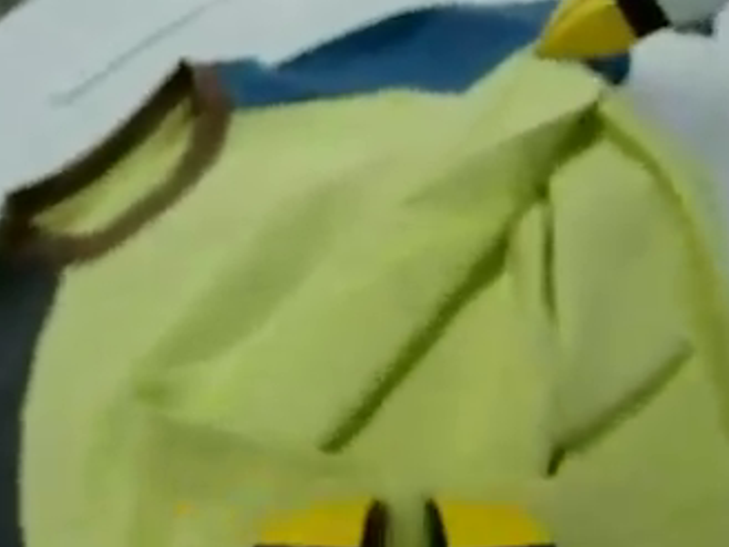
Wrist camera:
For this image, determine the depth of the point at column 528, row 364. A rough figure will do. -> 5 in
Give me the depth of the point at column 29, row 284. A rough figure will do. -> 7 in
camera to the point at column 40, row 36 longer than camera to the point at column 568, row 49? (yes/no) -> yes
